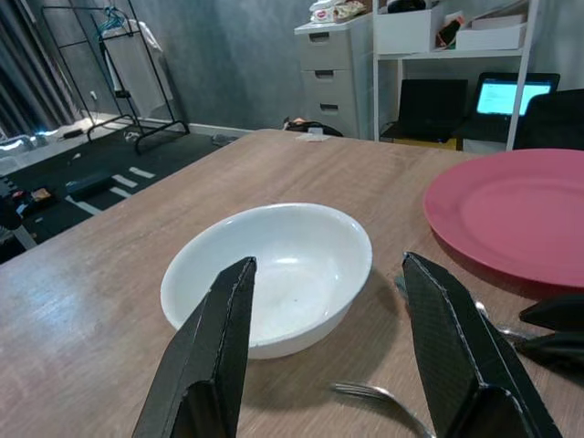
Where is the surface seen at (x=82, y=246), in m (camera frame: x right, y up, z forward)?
(-0.250, -0.034, 0.430)

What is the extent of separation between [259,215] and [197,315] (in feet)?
0.798

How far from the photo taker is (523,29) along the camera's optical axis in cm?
106.9

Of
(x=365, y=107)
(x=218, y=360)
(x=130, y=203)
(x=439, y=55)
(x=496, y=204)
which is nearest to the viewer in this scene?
(x=218, y=360)

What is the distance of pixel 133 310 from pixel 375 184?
0.277m

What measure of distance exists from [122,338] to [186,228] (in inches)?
6.00

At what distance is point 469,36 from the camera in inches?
45.40

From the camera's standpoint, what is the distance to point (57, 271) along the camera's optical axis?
0.397 metres

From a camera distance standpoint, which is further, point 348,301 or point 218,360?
point 348,301

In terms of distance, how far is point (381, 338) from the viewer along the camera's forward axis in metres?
0.244

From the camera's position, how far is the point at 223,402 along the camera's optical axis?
0.068 m

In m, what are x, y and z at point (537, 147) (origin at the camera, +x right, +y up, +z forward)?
(0.724, 0.211, 1.109)

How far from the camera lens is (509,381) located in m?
0.065

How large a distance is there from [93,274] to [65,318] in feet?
0.192

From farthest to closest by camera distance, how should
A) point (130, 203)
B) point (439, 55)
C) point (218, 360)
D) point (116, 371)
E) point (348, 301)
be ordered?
point (439, 55)
point (130, 203)
point (116, 371)
point (348, 301)
point (218, 360)

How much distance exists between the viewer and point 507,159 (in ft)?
1.248

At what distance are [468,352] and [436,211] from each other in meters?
0.270

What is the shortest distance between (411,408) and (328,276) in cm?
11.0

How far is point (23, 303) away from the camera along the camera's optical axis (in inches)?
14.15

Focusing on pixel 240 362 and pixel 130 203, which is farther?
pixel 130 203

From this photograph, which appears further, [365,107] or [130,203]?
[365,107]

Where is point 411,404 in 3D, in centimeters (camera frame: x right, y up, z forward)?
(6.4, -10.4, 20.4)

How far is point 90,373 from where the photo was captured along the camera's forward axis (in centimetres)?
27.0
